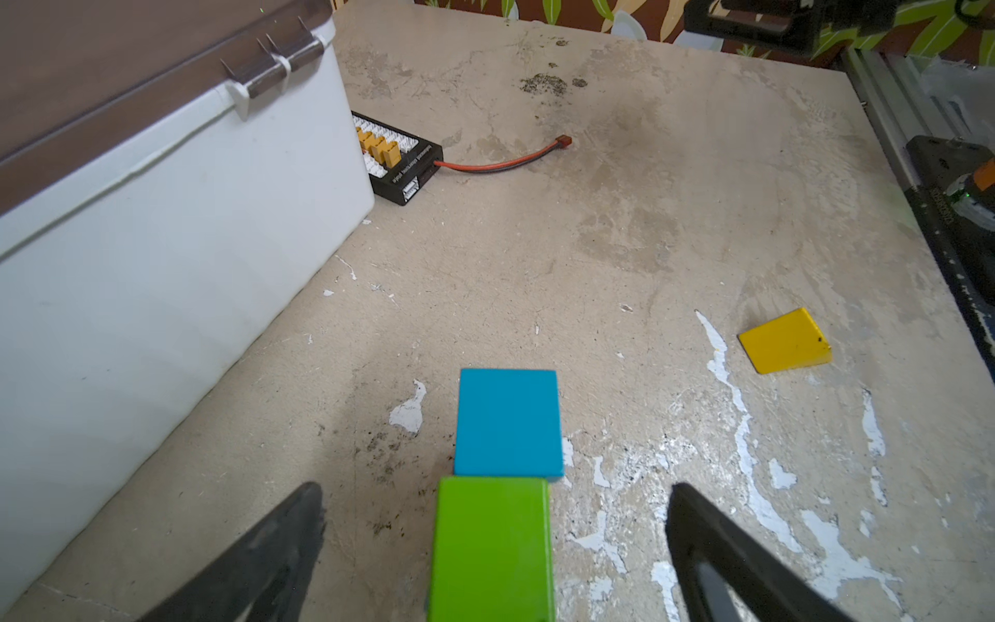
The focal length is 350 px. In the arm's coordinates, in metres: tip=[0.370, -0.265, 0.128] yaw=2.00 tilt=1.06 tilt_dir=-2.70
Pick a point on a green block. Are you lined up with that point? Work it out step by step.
Green block: at (492, 560)
Spot straight below the gripper: (492, 508)
Offset right in the image ≈ 0.000 m
Offset up in the image ≈ -0.011 m
Image right, in the arm's axes = (cos(yaw), sin(yaw)) = (cos(2.00), sin(2.00)) = (-0.416, 0.909)
Image up, in the arm's axes = (-sin(yaw), cos(yaw)) = (-0.909, -0.416)
Move = offset right × image right + offset up × image up = 0.000 × (-0.416, 0.909) + (-0.011) × (-0.909, -0.416) = (0.010, 0.005) m
Target = tip + move = (0.370, -0.265) + (0.010, 0.005) = (0.380, -0.260) m
Length of the move = √(0.010² + 0.005²) = 0.011 m
Lined up (within 0.02 m)? 0.011 < 0.02, so yes
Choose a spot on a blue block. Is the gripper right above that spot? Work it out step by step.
Blue block: at (509, 443)
Spot straight below the gripper: (492, 508)
Offset right in the image ≈ 0.005 m
Offset up in the image ≈ 0.014 m
Image right, in the arm's axes = (cos(yaw), sin(yaw)) = (cos(2.00), sin(2.00)) = (-0.416, 0.909)
Image up, in the arm's axes = (-sin(yaw), cos(yaw)) = (-0.909, -0.416)
Move = offset right × image right + offset up × image up = 0.005 × (-0.416, 0.909) + 0.014 × (-0.909, -0.416) = (-0.015, -0.001) m
Target = tip + move = (0.370, -0.265) + (-0.015, -0.001) = (0.355, -0.266) m
Length of the move = √((-0.015)² + (-0.001)²) = 0.015 m
Lined up (within 0.02 m)? 0.015 < 0.02, so yes
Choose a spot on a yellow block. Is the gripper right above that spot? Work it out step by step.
Yellow block: at (785, 344)
Spot straight below the gripper: (492, 508)
Offset right in the image ≈ 0.194 m
Offset up in the image ≈ 0.098 m
Image right, in the arm's axes = (cos(yaw), sin(yaw)) = (cos(2.00), sin(2.00)) = (-0.416, 0.909)
Image up, in the arm's axes = (-sin(yaw), cos(yaw)) = (-0.909, -0.416)
Move = offset right × image right + offset up × image up = 0.194 × (-0.416, 0.909) + 0.098 × (-0.909, -0.416) = (-0.170, 0.136) m
Target = tip + move = (0.370, -0.265) + (-0.170, 0.136) = (0.200, -0.129) m
Length of the move = √((-0.170)² + 0.136²) = 0.218 m
Lined up (within 0.02 m)? 0.218 ≥ 0.02, so no
